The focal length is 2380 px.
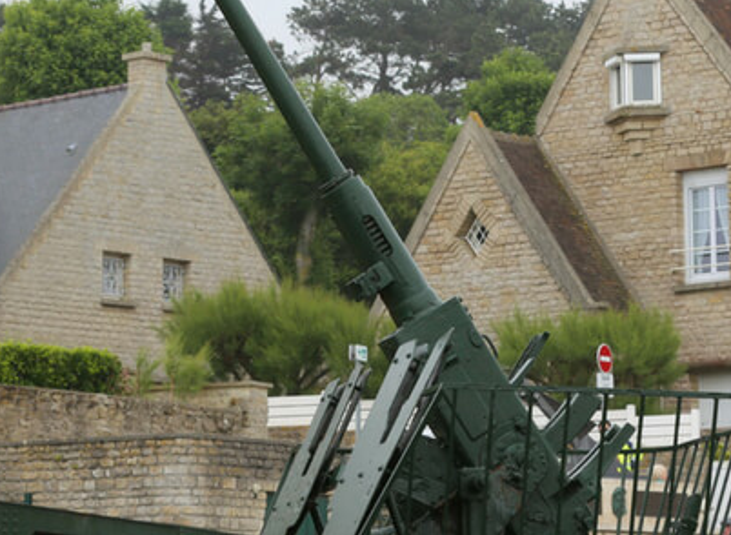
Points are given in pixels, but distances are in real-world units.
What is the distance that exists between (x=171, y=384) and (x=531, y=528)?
2580cm

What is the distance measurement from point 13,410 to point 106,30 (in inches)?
1167

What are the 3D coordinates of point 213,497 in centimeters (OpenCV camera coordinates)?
(-164, 248, 2571)

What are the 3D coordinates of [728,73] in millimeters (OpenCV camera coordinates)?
(5505, -2940, 36170)

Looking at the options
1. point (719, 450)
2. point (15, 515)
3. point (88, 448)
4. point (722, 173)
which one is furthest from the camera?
point (722, 173)

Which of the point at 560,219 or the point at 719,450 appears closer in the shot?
the point at 719,450

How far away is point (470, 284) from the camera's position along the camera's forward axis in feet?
124

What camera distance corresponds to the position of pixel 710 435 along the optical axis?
271 inches

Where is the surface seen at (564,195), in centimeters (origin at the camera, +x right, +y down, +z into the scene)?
(318, -115, 3803)

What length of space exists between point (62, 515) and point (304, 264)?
3650 centimetres

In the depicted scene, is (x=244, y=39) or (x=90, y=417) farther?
(x=90, y=417)

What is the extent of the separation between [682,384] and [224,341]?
688 cm

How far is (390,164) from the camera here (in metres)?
55.5

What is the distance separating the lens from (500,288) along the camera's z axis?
122 ft

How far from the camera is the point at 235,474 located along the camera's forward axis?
85.5 feet

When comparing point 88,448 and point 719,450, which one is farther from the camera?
point 88,448

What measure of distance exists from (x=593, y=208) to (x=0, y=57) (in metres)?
24.9

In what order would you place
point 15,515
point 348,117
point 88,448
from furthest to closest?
point 348,117 → point 88,448 → point 15,515

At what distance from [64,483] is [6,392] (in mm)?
2508

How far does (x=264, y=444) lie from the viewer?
26.7 meters

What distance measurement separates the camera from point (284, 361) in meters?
33.5

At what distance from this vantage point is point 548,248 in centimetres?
3638

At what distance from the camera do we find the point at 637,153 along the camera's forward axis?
37229 mm
